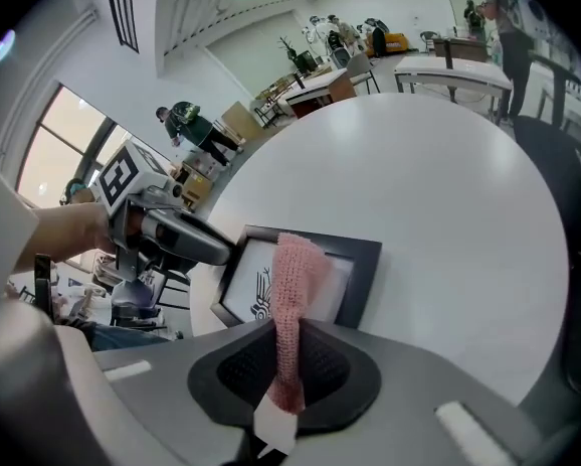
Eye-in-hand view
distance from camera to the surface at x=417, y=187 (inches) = 4.2
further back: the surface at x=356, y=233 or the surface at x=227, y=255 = surface at x=227, y=255
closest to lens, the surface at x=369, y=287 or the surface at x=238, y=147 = surface at x=369, y=287
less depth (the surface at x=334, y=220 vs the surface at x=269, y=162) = surface at x=334, y=220
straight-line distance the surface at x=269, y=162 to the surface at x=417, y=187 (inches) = 9.0
